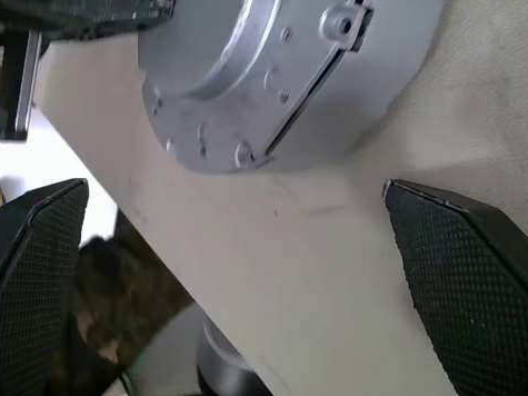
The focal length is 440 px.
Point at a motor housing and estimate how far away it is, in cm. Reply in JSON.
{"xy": [380, 52], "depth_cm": 9.3}
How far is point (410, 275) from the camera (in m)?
0.089
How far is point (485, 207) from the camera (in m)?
0.076
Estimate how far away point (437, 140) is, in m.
0.100
